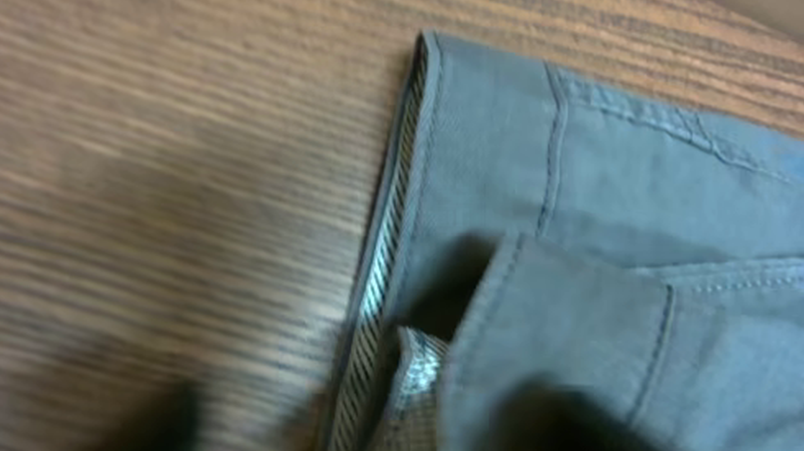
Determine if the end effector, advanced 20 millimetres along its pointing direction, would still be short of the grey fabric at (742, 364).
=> yep
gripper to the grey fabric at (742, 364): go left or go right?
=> The grey fabric at (742, 364)? right.
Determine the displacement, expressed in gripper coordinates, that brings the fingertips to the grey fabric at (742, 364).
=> You'd move 98 millimetres right, 27 millimetres down and 41 millimetres forward.
